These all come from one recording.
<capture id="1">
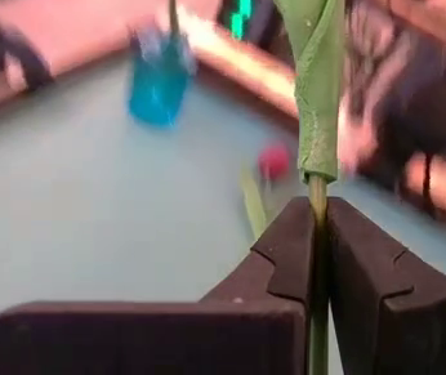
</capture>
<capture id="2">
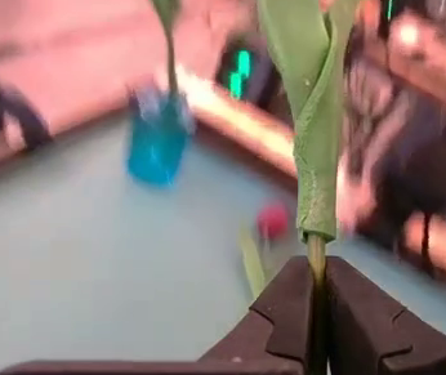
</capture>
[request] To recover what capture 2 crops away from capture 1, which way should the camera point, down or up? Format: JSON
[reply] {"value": "down"}
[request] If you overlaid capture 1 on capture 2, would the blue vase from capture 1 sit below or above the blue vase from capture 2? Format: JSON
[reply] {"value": "above"}
